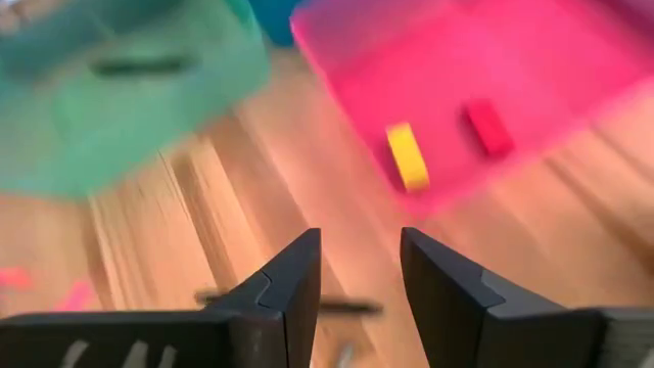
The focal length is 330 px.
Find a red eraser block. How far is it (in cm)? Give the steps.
Position in the image: (486, 123)
Edges: (474, 100), (504, 155)
Apparent size = sqrt((504 - 474)**2 + (155 - 100)**2) = 63 px
True size ~ 5.2 cm
Depth = focal length * true size / apparent size = 330 * 5.2 / 63 = 27.2 cm
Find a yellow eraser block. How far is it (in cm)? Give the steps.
Position in the image: (410, 162)
Edges: (396, 126), (419, 188)
Apparent size = sqrt((419 - 396)**2 + (188 - 126)**2) = 66 px
True size ~ 5.5 cm
Depth = focal length * true size / apparent size = 330 * 5.5 / 66 = 27.5 cm
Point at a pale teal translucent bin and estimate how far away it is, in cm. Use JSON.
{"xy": [89, 122], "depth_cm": 35.6}
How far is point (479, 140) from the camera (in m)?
0.26
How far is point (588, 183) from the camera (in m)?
0.24
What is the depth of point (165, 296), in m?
0.27
